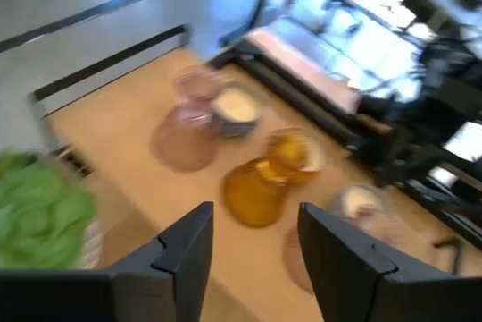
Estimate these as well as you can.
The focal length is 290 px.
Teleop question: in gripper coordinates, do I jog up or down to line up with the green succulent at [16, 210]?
down
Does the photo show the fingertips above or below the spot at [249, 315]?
above
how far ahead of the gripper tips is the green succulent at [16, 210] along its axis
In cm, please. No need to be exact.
10
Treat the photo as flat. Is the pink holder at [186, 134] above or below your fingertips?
above
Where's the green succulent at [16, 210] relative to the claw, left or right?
left
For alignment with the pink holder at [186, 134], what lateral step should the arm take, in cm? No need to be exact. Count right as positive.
-5
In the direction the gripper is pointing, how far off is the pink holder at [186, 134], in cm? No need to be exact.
17
